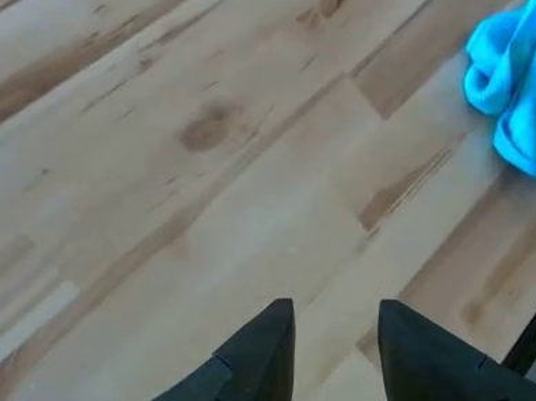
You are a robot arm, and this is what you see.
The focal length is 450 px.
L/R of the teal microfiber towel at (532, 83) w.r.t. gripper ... right
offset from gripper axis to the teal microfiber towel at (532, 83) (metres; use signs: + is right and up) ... 0.152, 0.056
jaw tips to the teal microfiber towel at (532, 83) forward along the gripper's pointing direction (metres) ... 0.235
